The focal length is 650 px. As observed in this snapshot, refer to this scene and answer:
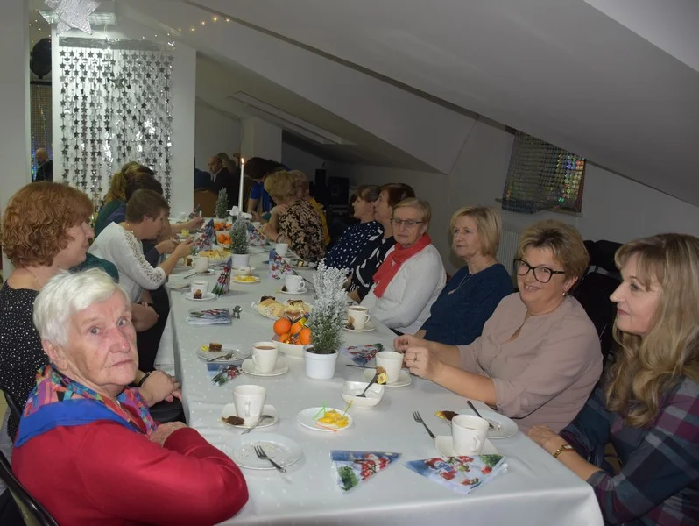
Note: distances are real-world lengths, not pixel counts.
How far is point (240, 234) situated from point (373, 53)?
1.53 meters

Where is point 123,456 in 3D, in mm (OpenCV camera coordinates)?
(-387, 331, 1113)

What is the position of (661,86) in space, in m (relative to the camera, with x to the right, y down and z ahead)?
(1.23, -0.70, 2.57)

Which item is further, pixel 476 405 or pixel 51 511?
pixel 476 405

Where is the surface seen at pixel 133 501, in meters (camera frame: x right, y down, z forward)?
(-0.37, 0.41, 1.12)

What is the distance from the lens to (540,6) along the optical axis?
2402 millimetres

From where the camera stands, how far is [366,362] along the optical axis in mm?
2139

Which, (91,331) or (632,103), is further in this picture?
(632,103)

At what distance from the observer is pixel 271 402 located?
1744mm

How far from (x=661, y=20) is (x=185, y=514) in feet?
7.17

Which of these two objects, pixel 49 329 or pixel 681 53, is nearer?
pixel 49 329

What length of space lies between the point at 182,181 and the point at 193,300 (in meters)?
4.30

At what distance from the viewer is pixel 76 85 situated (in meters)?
6.59

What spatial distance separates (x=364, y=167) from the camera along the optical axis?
1111 cm

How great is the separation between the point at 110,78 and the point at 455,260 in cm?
404

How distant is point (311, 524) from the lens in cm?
124

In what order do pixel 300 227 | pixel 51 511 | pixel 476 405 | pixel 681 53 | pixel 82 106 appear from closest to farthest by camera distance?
pixel 51 511
pixel 476 405
pixel 681 53
pixel 300 227
pixel 82 106

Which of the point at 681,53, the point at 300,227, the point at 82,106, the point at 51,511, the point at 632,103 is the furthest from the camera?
the point at 82,106

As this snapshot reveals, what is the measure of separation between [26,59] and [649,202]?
483 cm

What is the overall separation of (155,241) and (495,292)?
2.42 metres

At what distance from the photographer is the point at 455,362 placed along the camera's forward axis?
2398 mm

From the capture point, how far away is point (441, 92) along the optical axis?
459cm

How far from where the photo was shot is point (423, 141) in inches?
286
